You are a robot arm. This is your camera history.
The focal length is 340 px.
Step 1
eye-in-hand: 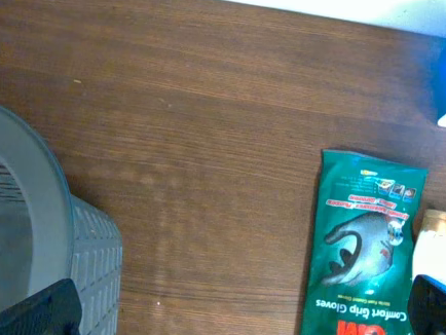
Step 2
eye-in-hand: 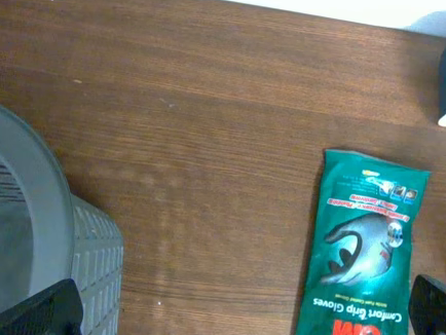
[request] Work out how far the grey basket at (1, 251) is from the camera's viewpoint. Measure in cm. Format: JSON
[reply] {"estimate_cm": 39.0}
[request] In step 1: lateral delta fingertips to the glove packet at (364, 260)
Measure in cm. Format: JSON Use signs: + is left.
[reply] {"left_cm": -14.8}
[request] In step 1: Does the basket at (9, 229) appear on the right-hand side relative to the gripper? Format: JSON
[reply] {"estimate": false}
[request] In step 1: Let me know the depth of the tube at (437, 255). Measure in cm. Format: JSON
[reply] {"estimate_cm": 41.2}
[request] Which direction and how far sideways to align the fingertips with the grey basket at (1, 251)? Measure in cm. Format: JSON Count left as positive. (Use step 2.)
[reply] {"left_cm": 29.0}
